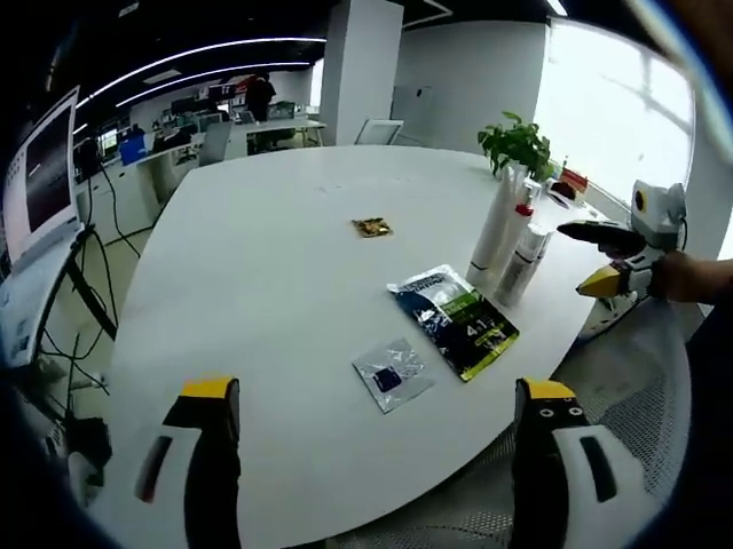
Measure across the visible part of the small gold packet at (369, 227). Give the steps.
True size ≈ 6.3 cm
Opposite edges: (356, 229), (388, 225)
Size in the image = √((388 - 356)² + (229 - 225)²) = 32 px
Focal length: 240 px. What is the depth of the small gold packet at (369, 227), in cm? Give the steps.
Distance from the camera = focal length × true size / size in the image = 240 × 6.3 / 32 = 47.2 cm
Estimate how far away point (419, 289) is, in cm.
32.3
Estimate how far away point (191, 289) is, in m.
0.281
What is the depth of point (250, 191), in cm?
55.7
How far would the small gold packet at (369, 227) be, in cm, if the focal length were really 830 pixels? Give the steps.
Distance from the camera = focal length × true size / size in the image = 830 × 6.3 / 32 = 163.4 cm
